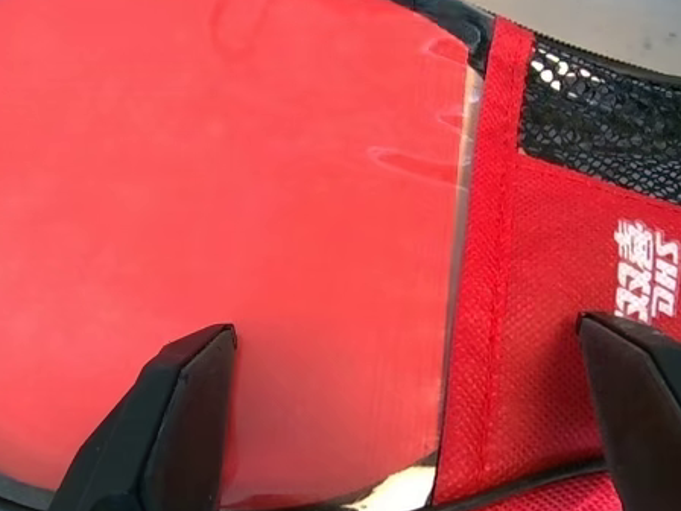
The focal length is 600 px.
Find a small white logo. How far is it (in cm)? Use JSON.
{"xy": [649, 260], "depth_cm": 13.3}
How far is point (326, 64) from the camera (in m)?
0.163
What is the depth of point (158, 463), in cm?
8.0
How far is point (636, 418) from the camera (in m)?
0.095
